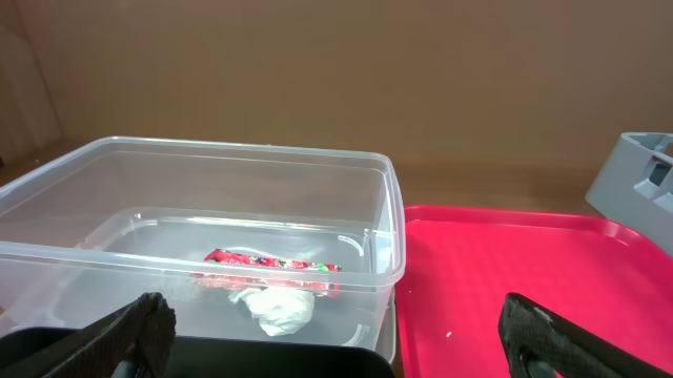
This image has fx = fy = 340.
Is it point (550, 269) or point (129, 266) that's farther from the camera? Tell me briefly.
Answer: Farther: point (550, 269)
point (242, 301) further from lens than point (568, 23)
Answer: no
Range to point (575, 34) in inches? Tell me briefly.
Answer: About 20.4 inches from the camera.
